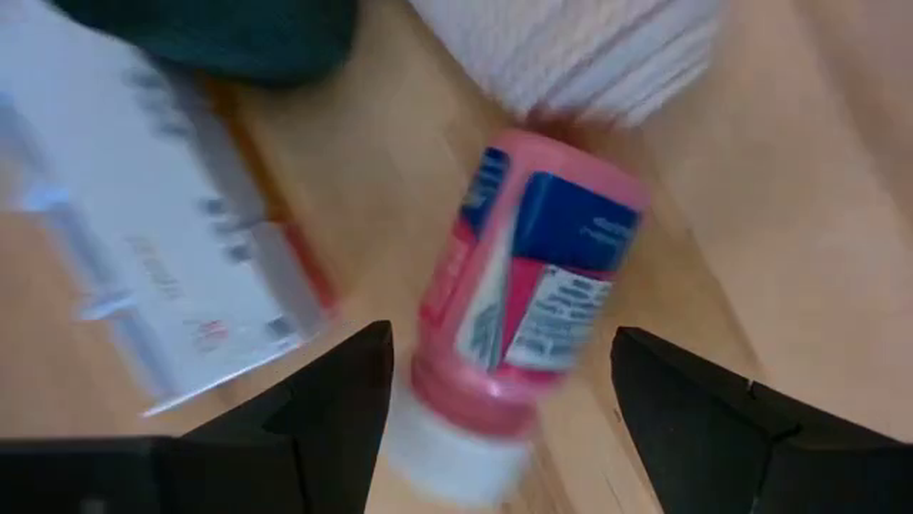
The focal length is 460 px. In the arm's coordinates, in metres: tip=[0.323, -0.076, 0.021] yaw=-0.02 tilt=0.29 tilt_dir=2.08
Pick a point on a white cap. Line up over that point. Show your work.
White cap: pixel (457, 454)
Spot straight below the gripper: (503, 342)
Offset right in the picture: about -0.010 m
Offset up in the picture: about -0.023 m
Picture right, in the arm's axes = (cos(yaw), sin(yaw)) = (cos(-0.02), sin(-0.02)) = (1.000, -0.020)
Picture up, in the arm's axes = (-sin(yaw), cos(yaw)) = (0.020, 1.000)
Move = offset right * picture right + offset up * picture up = -0.010 * (1.000, -0.020) + (-0.023) * (0.020, 1.000) = (-0.010, -0.023) m
Target = tip + move = (0.323, -0.076) + (-0.010, -0.023) = (0.313, -0.099) m
Distance to move = sqrt((-0.010)^2 + (-0.023)^2) = 0.025 m
Lined up already (within 0.02 m)? 0.025 >= 0.02, so no
